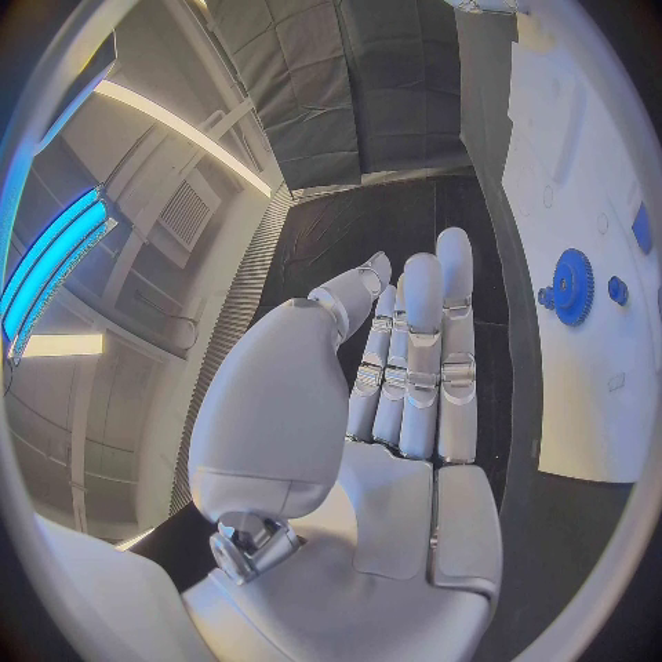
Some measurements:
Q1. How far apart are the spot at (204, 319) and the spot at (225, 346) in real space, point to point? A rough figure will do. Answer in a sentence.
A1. It comes to 0.5 metres.

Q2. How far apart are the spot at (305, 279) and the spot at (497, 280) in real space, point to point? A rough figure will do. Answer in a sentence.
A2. It comes to 1.0 metres.

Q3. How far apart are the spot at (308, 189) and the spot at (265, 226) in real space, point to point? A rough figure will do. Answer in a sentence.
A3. It comes to 0.4 metres.

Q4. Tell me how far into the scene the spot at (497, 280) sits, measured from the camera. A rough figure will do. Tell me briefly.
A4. Roughly 0.6 metres from the viewpoint.

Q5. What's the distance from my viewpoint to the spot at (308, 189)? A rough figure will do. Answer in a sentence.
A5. The spot at (308, 189) sits about 1.3 metres away.

